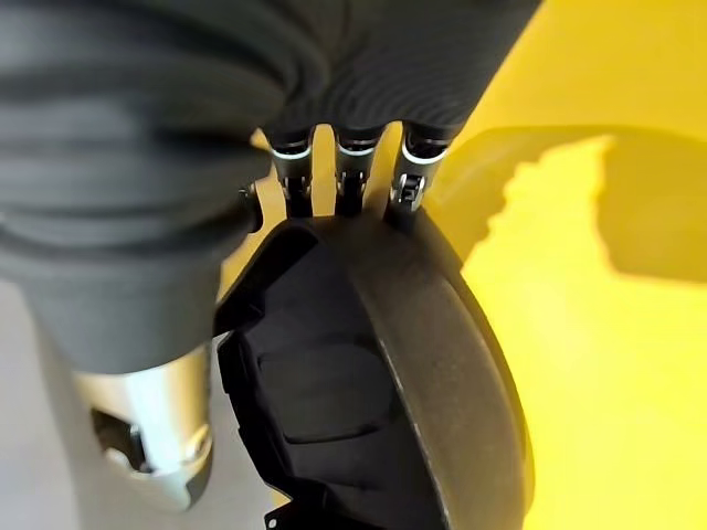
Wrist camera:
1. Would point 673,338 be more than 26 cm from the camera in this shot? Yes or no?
No.
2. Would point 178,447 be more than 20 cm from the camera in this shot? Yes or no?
No.
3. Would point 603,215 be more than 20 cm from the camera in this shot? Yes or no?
No.
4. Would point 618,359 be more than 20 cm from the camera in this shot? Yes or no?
No.
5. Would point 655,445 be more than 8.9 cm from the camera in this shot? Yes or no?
Yes.
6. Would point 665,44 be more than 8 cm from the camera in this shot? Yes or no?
Yes.
